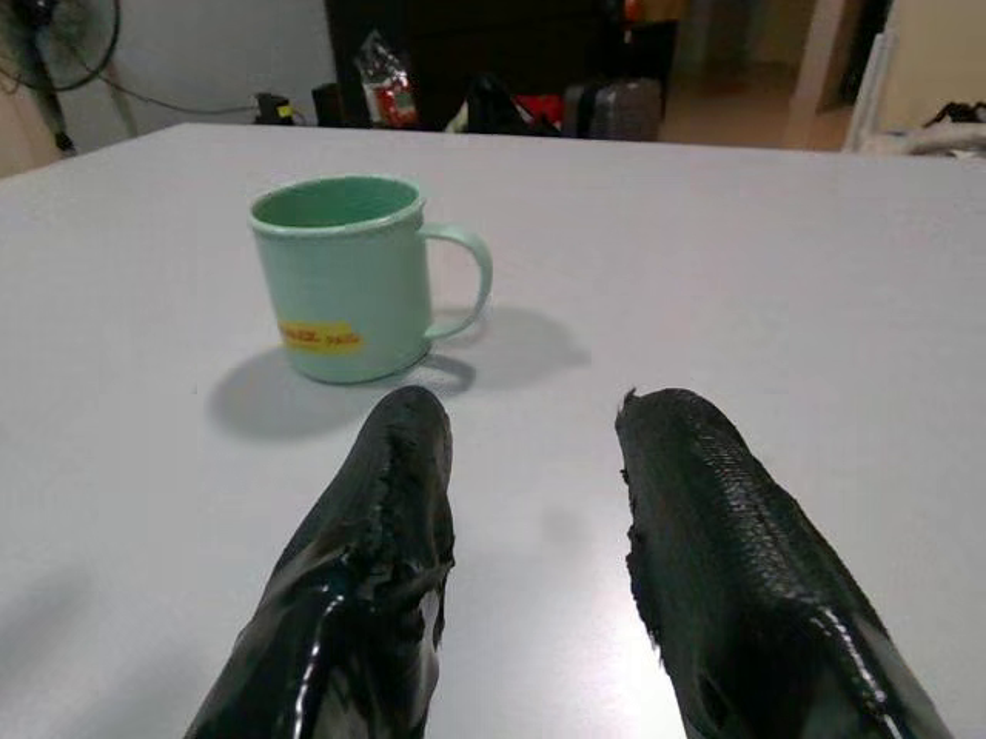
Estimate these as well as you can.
Q1. Let's figure out how wide the mug at (339, 276) is. [inches]
A1. Maybe 3.7 in.

Q2. What distance separates the mug at (339, 276) from the camera? [inches]
A2. Around 10.2 in.

